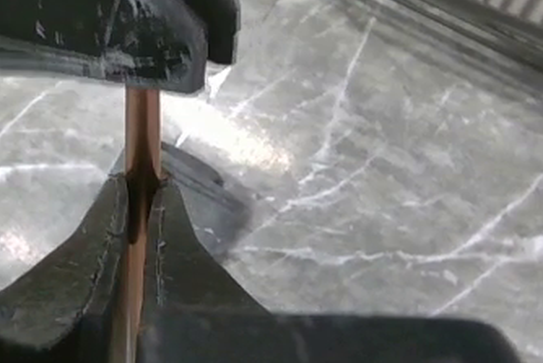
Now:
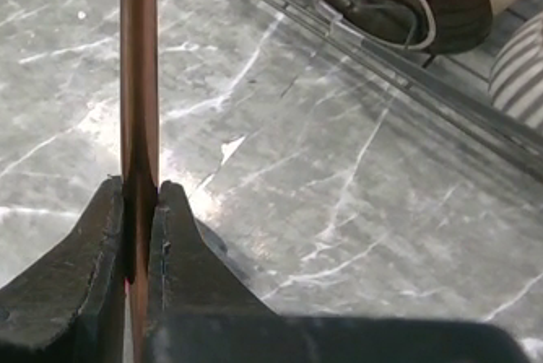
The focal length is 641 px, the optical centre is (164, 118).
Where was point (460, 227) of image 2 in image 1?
[460, 129]
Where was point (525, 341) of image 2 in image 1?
[537, 239]
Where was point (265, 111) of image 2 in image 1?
[249, 37]
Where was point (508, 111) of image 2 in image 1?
[488, 0]
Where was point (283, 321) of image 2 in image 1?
on the gripper
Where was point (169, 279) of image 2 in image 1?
on the gripper
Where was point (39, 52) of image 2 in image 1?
hidden
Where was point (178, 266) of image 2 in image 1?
on the gripper
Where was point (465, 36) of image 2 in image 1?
out of view
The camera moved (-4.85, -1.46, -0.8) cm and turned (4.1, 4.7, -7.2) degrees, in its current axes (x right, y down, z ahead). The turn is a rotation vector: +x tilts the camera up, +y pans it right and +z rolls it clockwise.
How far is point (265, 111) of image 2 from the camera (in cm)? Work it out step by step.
Same point in image 1: (249, 37)
Lens distortion: small
Without the rotation = (249, 37) rotated by (-4.1, -4.7, 7.2) degrees = (202, 91)
Shift in x = 202 - 265 = -63 px
Pixels from centre = 202 - 164 = 38 px
Depth = (focal length * move right - pixels from centre * move ahead) / shift = (641 * (-4.85) - 38 * (-0.8)) / (-63) = (-3108.85 - (-30.4)) / (-63) = -3078.45 / (-63) = 48.9 cm
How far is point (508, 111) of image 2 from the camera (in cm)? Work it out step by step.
Same point in image 1: (488, 0)
Lens distortion: small
Without the rotation = (488, 0) rotated by (-4.1, -4.7, 7.2) degrees = (431, 87)
Shift in x = 431 - 508 = -77 px
Pixels from centre = 431 - 164 = 267 px
Depth = (focal length * move right - pixels from centre * move ahead) / shift = (641 * (-4.85) - 267 * (-0.8)) / (-77) = (-3108.85 - (-213.6)) / (-77) = -2895.25 / (-77) = 37.6 cm
